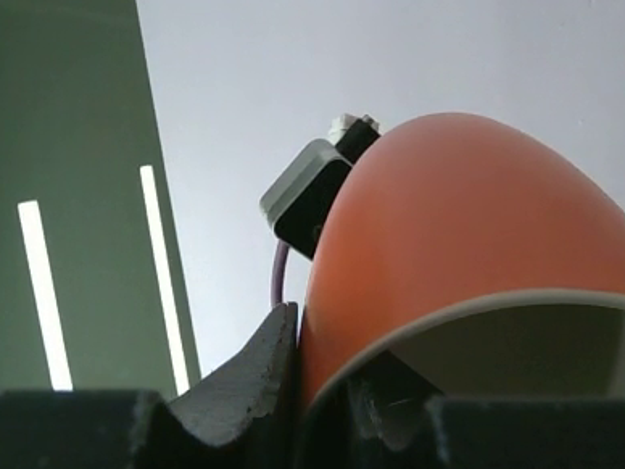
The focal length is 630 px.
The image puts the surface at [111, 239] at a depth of 948 mm.
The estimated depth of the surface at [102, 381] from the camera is 1019 mm.
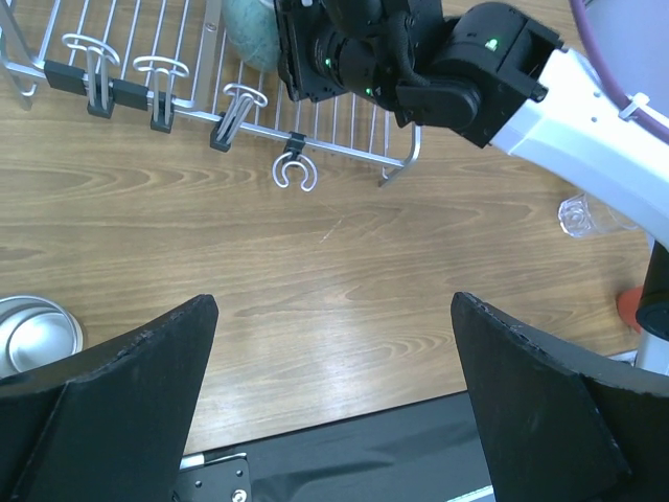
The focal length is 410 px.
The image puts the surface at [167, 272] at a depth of 437 mm.
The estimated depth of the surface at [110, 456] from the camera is 80 mm.
